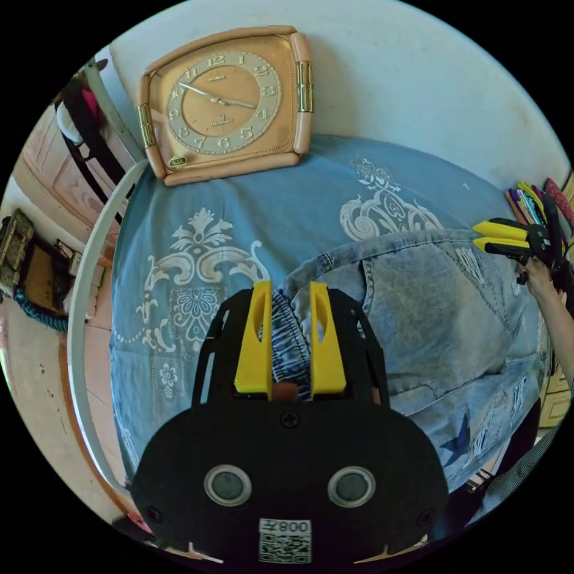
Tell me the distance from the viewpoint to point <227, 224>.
27.2 cm
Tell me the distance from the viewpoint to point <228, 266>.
25.0 cm
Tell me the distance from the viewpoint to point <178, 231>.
27.5 cm
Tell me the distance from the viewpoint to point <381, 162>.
30.7 cm
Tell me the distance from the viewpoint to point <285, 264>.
24.4 cm
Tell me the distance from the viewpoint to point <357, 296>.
20.5 cm
